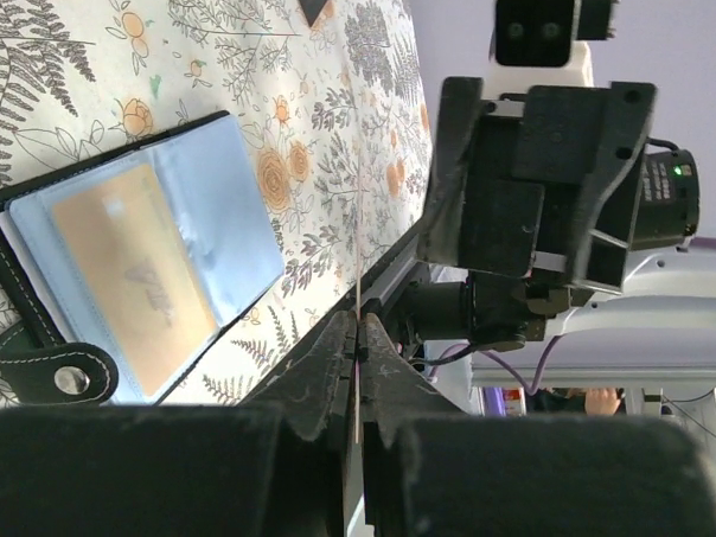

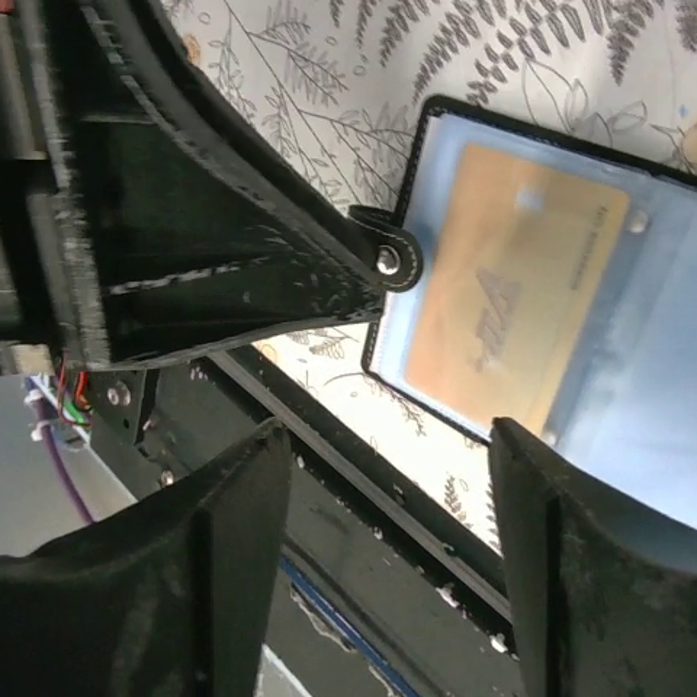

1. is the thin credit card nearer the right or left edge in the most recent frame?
Right.
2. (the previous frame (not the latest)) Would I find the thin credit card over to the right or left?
Left.
